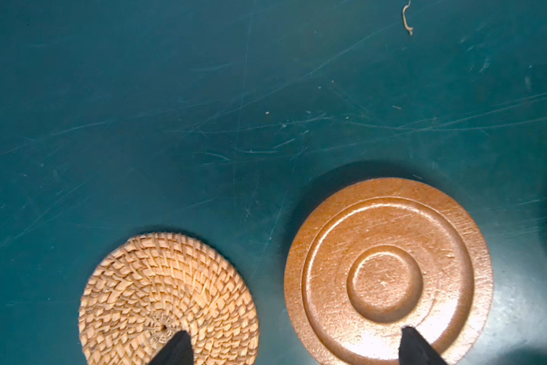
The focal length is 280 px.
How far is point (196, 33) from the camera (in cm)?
15.3
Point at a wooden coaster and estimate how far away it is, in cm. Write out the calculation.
Location: (163, 286)
Edges: (80, 308), (257, 327)
Span in the image = √((257 − 80)² + (327 − 308)²) = 178 px
Actual span ≈ 10.6 cm
Distance = focal length × actual span ÷ span in the image = 280 × 10.6 ÷ 178 = 16.7 cm
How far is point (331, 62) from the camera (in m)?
0.151
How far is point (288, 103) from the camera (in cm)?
15.4
